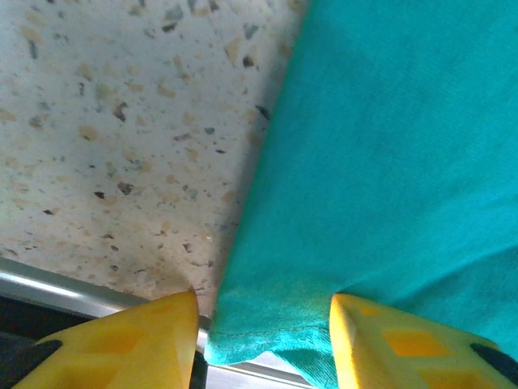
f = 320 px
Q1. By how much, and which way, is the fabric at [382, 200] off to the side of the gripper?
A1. Right: 2.6cm

